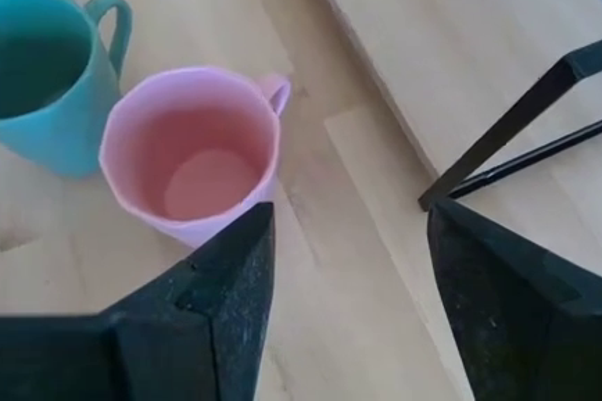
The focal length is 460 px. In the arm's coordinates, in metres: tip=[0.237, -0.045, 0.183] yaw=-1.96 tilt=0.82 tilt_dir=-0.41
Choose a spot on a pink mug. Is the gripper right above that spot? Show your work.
Pink mug: pixel (190, 135)
Going straight down, the gripper lands at: (319, 320)
Gap right in the image ≈ -0.085 m
Gap up in the image ≈ 0.109 m
Image right, in the arm's axes = (cos(yaw), sin(yaw)) = (cos(-1.96), sin(-1.96)) = (-0.379, -0.925)
Image up, in the arm's axes = (-sin(yaw), cos(yaw)) = (0.925, -0.379)
Move = gap right * image right + gap up * image up = -0.085 * (-0.379, -0.925) + 0.109 * (0.925, -0.379) = (0.133, 0.037) m
Goal = tip + move = (0.237, -0.045) + (0.133, 0.037) = (0.370, -0.008) m
Distance to move = sqrt(0.133^2 + 0.037^2) = 0.138 m
Lined up (within 0.02 m)? 0.138 >= 0.02, so no
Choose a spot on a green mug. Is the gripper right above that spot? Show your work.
Green mug: pixel (21, 72)
Going straight down, the gripper lands at: (319, 320)
Gap right in the image ≈ -0.198 m
Gap up in the image ≈ 0.147 m
Image right, in the arm's axes = (cos(yaw), sin(yaw)) = (cos(-1.96), sin(-1.96)) = (-0.379, -0.925)
Image up, in the arm's axes = (-sin(yaw), cos(yaw)) = (0.925, -0.379)
Move = gap right * image right + gap up * image up = -0.198 * (-0.379, -0.925) + 0.147 * (0.925, -0.379) = (0.211, 0.127) m
Goal = tip + move = (0.237, -0.045) + (0.211, 0.127) = (0.448, 0.082) m
Distance to move = sqrt(0.211^2 + 0.127^2) = 0.246 m
Lined up (within 0.02 m)? 0.246 >= 0.02, so no
